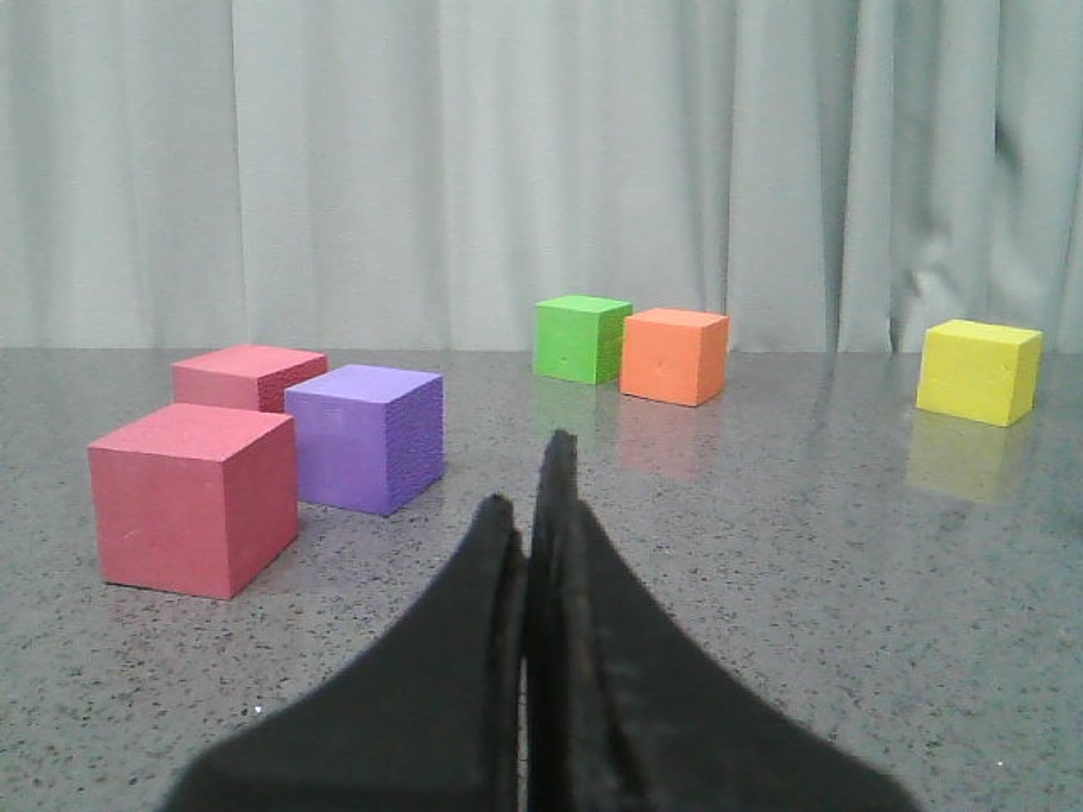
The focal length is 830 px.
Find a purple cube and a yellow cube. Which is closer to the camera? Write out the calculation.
Purple cube: pixel (368, 437), depth ≈ 41.1 cm
Yellow cube: pixel (978, 371), depth ≈ 58.5 cm
Comparison: 41.1 < 58.5
Answer: purple cube
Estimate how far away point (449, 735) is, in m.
0.061
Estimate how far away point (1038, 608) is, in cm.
34.6
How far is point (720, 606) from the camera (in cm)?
34.2
